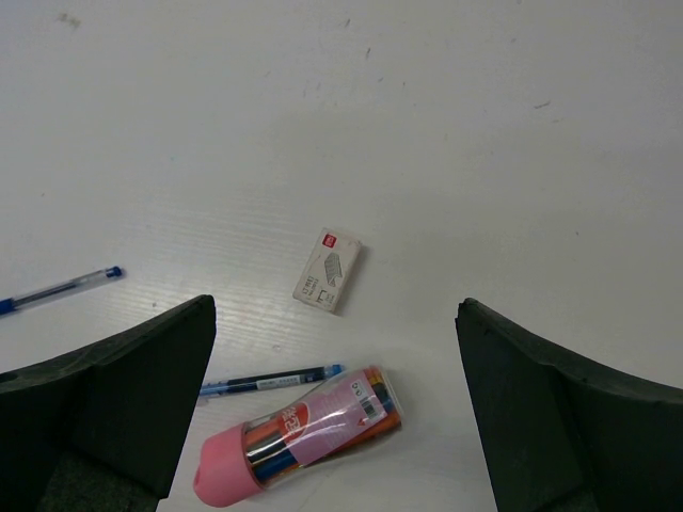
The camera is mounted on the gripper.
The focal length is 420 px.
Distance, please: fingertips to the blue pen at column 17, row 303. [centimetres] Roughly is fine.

30 cm

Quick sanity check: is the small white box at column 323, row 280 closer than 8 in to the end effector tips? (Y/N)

Y

